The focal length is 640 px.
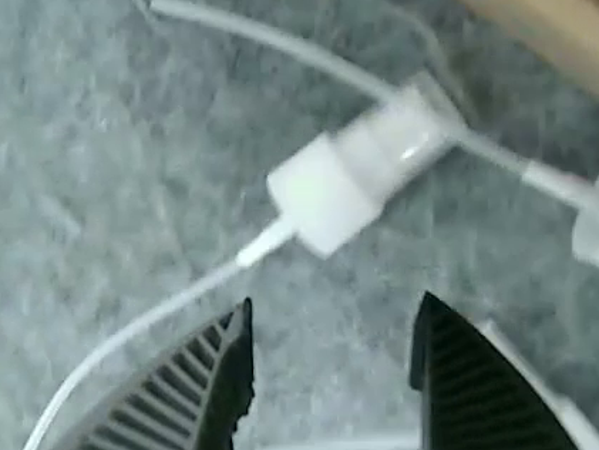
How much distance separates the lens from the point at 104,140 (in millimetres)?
181

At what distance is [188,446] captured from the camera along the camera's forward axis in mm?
91

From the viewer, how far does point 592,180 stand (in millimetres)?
150

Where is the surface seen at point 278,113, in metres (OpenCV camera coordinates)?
(-0.005, -0.029, 0.168)

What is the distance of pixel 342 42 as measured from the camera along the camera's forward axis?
16.1 cm

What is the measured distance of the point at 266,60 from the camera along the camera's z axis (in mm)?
166

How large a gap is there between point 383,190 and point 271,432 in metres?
0.074

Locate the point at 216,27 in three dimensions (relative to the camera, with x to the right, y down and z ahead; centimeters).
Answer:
(-2.1, -5.0, 16.8)

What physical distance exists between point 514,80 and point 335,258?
0.197ft

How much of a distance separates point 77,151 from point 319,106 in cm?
7.1

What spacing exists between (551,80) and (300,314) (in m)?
0.083

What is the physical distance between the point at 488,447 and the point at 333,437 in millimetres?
86

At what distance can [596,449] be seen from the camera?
0.153m

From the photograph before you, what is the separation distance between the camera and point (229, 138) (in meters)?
0.172

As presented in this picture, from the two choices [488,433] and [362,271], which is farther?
[362,271]

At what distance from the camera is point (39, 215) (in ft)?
0.621

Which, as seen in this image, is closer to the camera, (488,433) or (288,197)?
(488,433)

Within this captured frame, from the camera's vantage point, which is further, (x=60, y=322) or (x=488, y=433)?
(x=60, y=322)

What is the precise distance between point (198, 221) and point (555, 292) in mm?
94

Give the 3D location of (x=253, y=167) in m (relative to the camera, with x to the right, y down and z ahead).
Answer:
(-0.012, -0.015, 0.171)

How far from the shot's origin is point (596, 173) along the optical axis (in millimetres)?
150
